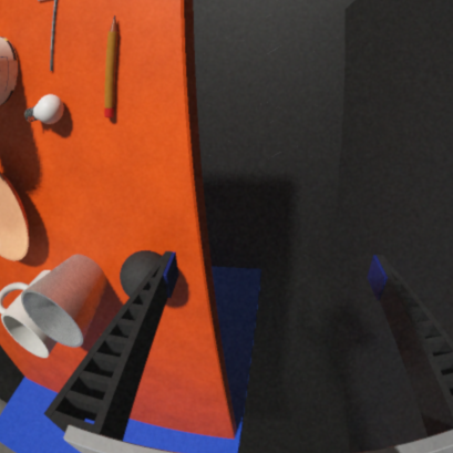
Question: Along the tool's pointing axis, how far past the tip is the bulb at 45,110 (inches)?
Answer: 3.4 inches.

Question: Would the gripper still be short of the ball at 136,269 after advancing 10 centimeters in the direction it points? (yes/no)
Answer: No

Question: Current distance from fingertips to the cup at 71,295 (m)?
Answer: Distance is 0.215 meters.

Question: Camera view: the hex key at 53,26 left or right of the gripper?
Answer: Left, I think.

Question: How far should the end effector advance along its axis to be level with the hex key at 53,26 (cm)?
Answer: 11.1 centimeters from the fingertips.

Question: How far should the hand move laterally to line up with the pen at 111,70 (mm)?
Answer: Estimate: 128 millimeters to the left.

